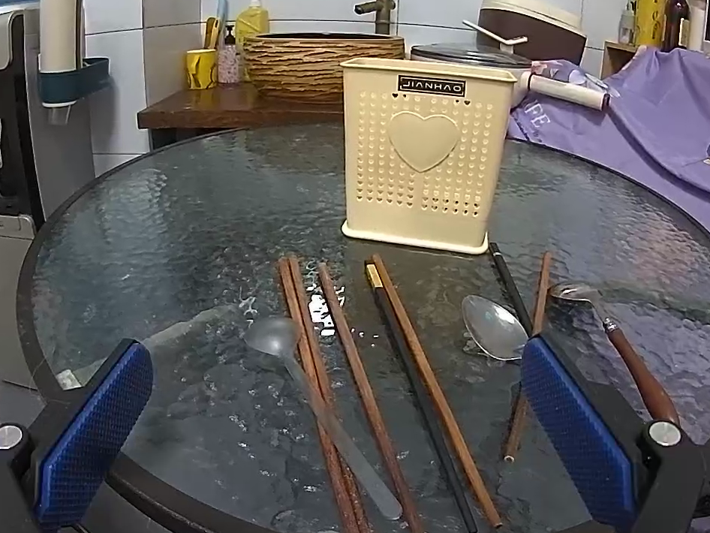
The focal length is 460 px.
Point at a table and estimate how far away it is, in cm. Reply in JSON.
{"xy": [159, 243], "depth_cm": 39.9}
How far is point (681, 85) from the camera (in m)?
0.850
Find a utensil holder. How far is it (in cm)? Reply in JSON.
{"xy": [425, 161], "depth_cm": 37.1}
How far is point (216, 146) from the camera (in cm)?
68.1
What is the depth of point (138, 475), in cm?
17.8
